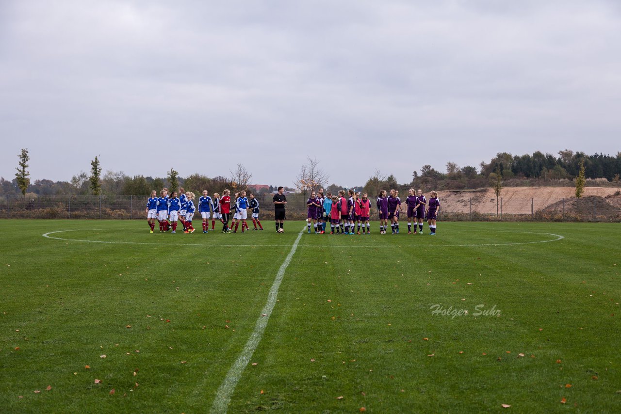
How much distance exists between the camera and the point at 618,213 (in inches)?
2218

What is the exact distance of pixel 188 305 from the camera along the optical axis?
826cm

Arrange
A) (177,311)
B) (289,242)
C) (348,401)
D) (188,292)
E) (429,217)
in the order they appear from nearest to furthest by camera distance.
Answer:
(348,401), (177,311), (188,292), (289,242), (429,217)

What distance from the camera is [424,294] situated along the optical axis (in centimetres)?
923

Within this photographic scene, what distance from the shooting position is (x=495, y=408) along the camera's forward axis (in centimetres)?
433

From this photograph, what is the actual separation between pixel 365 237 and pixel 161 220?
9300 millimetres

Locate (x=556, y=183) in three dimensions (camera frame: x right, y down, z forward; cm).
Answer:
(3788, -362, 7938)

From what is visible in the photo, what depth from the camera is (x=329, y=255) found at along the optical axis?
591 inches

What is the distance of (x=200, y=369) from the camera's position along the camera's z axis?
206 inches

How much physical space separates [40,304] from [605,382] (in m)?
7.82

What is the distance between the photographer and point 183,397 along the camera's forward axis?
14.9 ft

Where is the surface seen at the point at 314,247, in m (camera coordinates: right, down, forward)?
(0.12, 1.35, 17.19)

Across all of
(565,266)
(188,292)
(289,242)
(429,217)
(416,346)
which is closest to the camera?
(416,346)

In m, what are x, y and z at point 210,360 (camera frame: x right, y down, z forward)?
(-1.07, 1.64, 5.52)

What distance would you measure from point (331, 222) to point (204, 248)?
8643 mm

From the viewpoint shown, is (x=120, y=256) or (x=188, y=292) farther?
(x=120, y=256)

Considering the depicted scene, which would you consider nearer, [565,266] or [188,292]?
[188,292]

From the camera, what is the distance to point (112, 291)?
30.9 feet

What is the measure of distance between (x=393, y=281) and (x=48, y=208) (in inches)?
1699

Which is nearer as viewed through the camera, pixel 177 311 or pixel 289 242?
pixel 177 311

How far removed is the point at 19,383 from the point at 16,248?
42.2 feet

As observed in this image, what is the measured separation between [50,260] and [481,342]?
36.9 ft

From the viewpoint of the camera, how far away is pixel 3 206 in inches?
1834
